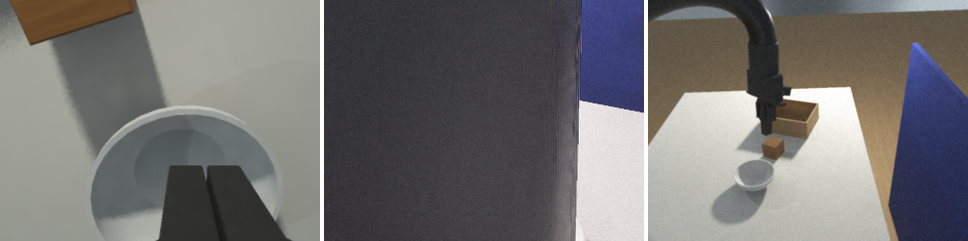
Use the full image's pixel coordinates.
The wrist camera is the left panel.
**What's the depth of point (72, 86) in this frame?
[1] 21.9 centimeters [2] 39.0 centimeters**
1

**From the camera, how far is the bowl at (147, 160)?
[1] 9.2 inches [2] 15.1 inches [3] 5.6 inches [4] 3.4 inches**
1

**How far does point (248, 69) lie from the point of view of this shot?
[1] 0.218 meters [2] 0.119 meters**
1

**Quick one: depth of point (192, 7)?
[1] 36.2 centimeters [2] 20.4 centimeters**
2

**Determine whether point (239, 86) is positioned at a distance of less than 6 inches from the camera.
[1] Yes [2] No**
2

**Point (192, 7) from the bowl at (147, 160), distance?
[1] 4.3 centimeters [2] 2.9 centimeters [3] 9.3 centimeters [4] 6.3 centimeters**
3

